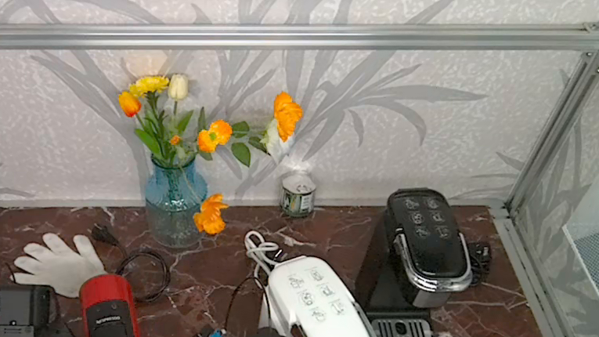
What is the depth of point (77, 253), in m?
1.14
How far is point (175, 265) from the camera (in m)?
1.14
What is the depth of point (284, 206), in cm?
121.2
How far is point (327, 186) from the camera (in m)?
1.24
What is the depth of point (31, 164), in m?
1.20
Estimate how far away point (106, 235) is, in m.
1.15
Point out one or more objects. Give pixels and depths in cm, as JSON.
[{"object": "white power cable", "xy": [259, 248], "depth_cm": 111.2}, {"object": "small green can", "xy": [298, 193], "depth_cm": 118.0}, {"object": "black coffee machine", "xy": [412, 259], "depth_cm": 84.4}, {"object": "blue glass vase with flowers", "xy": [178, 208], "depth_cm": 107.8}]
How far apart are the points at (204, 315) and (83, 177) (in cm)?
41.4
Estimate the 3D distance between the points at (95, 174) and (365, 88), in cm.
56.9
